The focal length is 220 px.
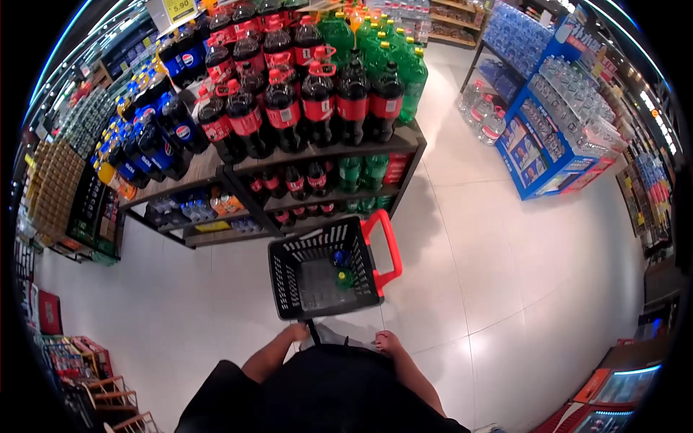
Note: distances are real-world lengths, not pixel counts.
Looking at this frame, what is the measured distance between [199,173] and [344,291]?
1.040 metres

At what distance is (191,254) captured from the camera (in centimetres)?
135.8

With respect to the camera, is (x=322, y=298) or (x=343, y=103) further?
(x=322, y=298)

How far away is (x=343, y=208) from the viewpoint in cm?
140.4

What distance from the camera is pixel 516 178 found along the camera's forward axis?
169.0 centimetres

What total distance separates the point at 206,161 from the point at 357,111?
62.3 centimetres

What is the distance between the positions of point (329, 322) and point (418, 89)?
129.2cm

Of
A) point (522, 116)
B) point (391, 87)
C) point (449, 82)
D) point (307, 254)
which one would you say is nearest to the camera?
point (391, 87)

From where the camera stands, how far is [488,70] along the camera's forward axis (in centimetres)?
162.8

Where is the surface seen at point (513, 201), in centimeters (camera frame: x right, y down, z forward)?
(158.3, -16.9, 175.2)

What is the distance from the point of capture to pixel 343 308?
1.247 m

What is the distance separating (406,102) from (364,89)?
0.247 meters

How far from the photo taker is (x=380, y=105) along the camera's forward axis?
625 mm

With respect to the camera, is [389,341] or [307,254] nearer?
[389,341]

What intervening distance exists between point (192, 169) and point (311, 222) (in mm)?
780

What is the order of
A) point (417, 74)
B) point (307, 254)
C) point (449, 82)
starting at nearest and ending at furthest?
point (417, 74)
point (307, 254)
point (449, 82)

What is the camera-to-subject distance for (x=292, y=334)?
573mm

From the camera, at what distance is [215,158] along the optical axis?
74.0 centimetres

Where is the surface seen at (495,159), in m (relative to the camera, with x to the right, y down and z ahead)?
(1.459, -0.607, 1.855)

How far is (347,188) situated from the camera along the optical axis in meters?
1.079

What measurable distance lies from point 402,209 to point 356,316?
2.739 ft

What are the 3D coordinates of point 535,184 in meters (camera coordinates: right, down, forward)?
(1.702, -0.321, 1.513)

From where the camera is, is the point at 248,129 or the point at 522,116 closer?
the point at 248,129
